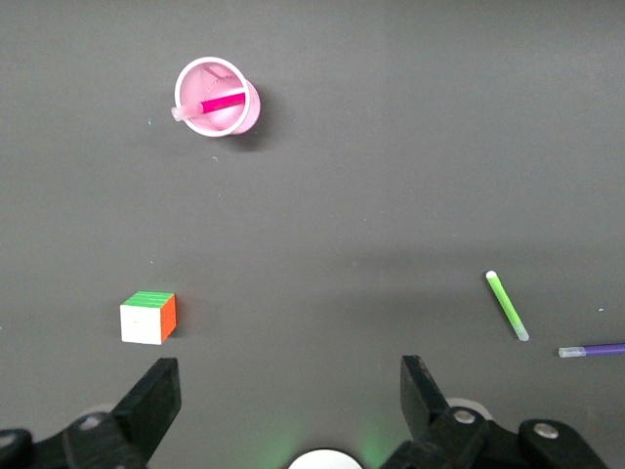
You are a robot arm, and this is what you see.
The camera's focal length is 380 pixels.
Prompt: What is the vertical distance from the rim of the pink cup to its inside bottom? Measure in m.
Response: 0.091 m

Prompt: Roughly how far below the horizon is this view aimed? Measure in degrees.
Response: 77 deg

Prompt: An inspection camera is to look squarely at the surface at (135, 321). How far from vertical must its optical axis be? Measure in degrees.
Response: 1 deg

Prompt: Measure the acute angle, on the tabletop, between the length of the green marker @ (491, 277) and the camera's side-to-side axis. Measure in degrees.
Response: 59 deg

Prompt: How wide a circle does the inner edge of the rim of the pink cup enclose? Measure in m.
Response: 0.082 m

